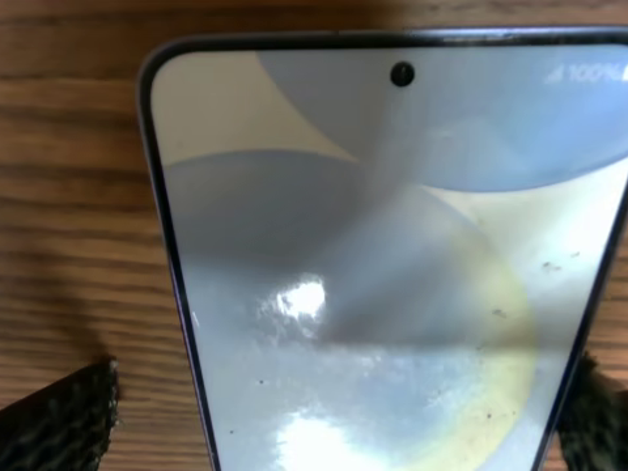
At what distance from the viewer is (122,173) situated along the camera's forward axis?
0.243ft

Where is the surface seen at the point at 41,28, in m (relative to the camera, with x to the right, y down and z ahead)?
(-0.041, -0.031, 0.064)

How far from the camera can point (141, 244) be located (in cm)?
8.1

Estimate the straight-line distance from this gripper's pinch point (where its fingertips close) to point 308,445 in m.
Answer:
0.014

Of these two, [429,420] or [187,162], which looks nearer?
[187,162]

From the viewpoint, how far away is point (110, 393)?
0.095 meters

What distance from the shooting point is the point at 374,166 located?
0.220 feet

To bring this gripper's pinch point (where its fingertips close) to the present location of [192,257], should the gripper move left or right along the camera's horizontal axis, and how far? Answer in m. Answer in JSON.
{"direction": "left", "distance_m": 0.022}

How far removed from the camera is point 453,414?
9.0 centimetres

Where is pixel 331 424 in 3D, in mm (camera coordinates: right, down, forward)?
(4, 41, 92)

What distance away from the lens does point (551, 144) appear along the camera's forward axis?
65mm

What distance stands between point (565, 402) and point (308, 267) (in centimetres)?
6.1

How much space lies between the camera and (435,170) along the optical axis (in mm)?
67

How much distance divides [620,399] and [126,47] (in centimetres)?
10.0

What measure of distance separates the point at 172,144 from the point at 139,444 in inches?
3.16

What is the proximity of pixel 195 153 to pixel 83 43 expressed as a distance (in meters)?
0.023

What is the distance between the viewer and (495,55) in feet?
0.197

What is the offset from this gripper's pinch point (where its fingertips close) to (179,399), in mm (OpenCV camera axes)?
(-31, 4, 4)

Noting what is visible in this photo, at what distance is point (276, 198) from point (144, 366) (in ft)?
0.175

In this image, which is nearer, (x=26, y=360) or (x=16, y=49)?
(x=16, y=49)

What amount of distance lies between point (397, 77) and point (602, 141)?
3.4 cm

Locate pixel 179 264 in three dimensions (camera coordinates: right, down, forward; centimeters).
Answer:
(-2.4, 0.5, 7.7)

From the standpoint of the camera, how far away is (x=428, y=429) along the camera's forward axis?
0.302 feet

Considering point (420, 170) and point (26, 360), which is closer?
point (420, 170)
